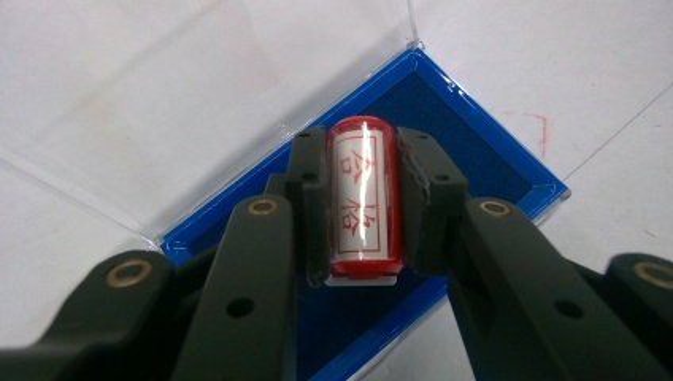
- sensor-to-surface at (x=302, y=183) distance: 8 cm
- sensor-to-red stamp near (x=362, y=197) distance: 10 cm
- sensor-to-open blue ink pad case near (x=510, y=159) distance: 13 cm
- sensor-to-surface at (x=238, y=143) distance: 16 cm
- sensor-to-surface at (x=483, y=97) distance: 15 cm
- sensor-to-surface at (x=351, y=148) distance: 11 cm
- the surface at (x=126, y=46) depth from viewpoint: 18 cm
